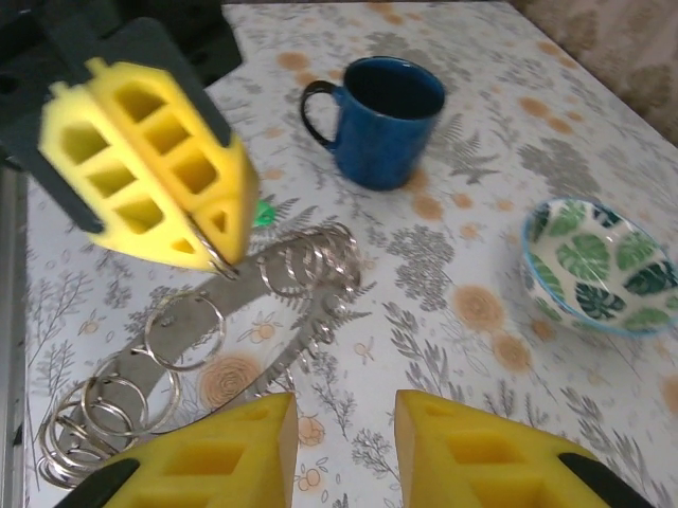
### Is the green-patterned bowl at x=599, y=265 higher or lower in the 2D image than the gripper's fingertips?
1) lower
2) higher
2

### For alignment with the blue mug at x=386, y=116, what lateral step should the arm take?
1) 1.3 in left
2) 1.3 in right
2

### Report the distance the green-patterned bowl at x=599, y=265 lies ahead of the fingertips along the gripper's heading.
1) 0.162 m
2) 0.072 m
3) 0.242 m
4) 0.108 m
3

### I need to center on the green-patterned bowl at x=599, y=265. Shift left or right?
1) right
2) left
1

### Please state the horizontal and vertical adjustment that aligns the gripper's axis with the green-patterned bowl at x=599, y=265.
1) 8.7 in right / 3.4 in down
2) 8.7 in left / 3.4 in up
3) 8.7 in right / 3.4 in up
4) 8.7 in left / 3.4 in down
1

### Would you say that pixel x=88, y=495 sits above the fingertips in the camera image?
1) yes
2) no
2

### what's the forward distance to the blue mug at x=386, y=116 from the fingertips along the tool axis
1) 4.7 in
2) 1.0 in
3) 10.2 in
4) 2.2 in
3

